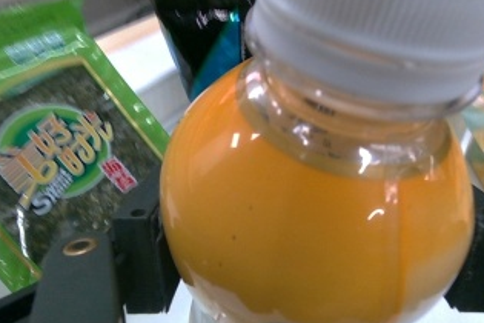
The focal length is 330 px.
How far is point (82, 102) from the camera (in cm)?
18.6
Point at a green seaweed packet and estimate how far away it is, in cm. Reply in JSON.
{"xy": [53, 136], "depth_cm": 17.4}
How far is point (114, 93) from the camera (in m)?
0.196
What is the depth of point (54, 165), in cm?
17.0
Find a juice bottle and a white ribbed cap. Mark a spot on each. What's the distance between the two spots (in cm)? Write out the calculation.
Juice bottle: at (317, 197), depth ≈ 5.6 cm
White ribbed cap: at (394, 34), depth ≈ 4.6 cm
Difference in the image plane ≈ 2.5 cm
Depth difference = 5.6 − 4.6 = 1.0 cm
Total distance = √(difference in the image plane² + depth difference²) = √(2.5² + 1.0²) = 2.7 cm
